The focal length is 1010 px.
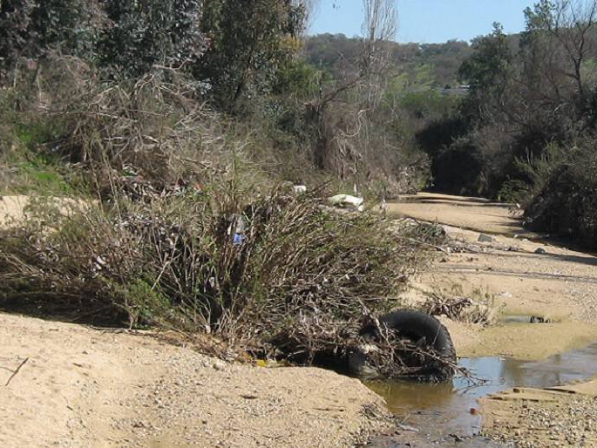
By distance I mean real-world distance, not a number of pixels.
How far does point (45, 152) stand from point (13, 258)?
38.1 ft

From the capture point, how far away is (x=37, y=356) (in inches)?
295

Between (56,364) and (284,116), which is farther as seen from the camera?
(284,116)

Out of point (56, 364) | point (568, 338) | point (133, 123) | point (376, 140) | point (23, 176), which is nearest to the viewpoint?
point (56, 364)

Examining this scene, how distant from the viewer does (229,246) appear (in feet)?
30.3

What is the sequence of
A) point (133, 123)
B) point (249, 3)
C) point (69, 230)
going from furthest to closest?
point (249, 3) → point (133, 123) → point (69, 230)

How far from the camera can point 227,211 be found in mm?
9449

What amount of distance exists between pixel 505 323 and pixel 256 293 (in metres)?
4.12

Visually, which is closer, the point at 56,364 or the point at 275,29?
the point at 56,364

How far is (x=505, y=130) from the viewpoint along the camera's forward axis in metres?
45.1

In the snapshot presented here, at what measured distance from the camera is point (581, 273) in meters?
17.3

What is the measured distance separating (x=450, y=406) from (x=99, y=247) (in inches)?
137

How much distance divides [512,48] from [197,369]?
182 ft

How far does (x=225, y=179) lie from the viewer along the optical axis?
984 centimetres

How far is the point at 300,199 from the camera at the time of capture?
9.69 meters

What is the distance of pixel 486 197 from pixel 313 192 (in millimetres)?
35706

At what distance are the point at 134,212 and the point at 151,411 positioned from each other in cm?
308

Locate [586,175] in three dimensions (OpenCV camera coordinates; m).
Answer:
(6.95, -1.17, 24.02)

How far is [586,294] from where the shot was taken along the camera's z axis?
1490 cm

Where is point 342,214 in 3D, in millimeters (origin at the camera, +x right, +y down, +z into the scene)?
(429, -90, 9916)

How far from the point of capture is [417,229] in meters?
11.3

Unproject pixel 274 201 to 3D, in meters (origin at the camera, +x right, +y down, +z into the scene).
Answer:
(-0.22, -0.21, 9.54)

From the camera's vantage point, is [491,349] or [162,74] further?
[162,74]
